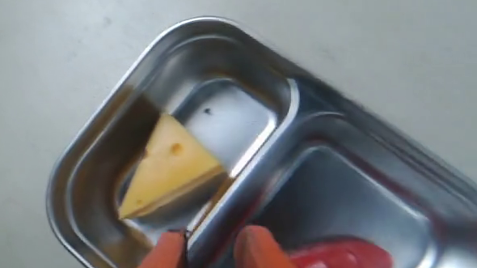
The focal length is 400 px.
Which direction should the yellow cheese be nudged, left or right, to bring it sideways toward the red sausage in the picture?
right
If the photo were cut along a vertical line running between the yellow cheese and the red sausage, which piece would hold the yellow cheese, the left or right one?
left
